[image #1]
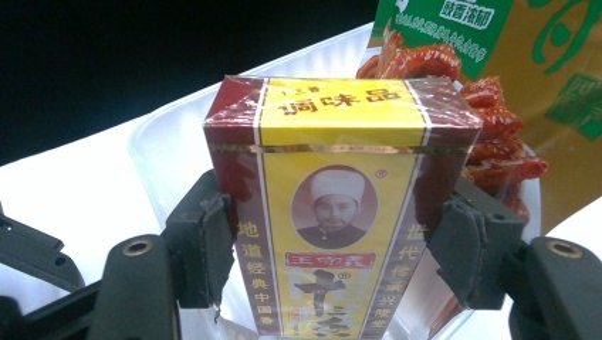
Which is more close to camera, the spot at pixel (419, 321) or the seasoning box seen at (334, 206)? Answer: The seasoning box seen at (334, 206)
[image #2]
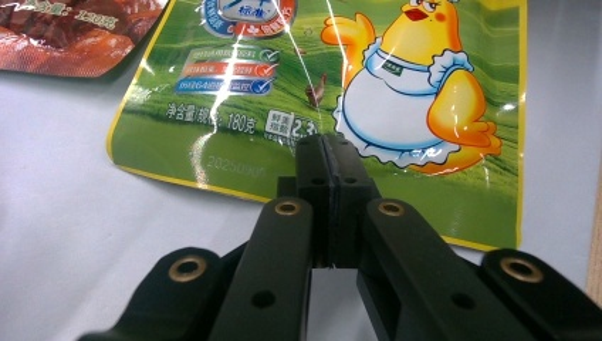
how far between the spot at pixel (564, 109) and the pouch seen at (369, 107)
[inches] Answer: 3.8 inches
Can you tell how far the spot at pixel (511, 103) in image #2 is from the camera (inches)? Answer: 4.5 inches
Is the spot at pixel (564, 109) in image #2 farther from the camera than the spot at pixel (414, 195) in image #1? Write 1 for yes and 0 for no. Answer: 1
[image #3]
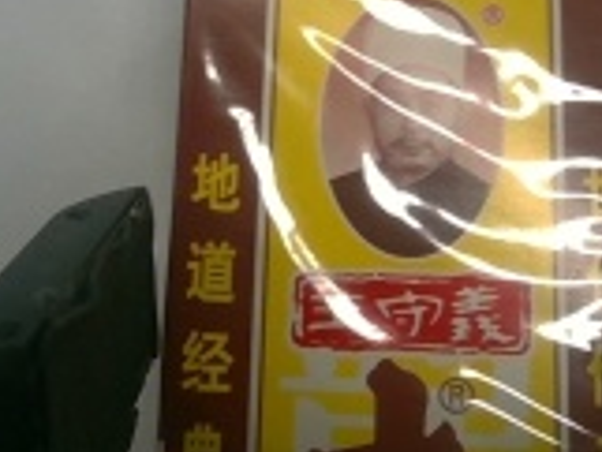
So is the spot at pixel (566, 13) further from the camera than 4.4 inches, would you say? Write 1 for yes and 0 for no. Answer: 0
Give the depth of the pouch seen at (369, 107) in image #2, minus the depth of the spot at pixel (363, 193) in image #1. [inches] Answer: 1.6 inches
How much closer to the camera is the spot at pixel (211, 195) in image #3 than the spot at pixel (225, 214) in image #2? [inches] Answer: 0.8 inches
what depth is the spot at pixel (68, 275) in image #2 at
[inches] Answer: 3.8 inches
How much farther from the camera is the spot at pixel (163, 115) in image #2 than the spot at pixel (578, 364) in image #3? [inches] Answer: 1.1 inches
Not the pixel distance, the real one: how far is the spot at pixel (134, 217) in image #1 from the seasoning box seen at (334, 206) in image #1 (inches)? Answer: 8.3 inches
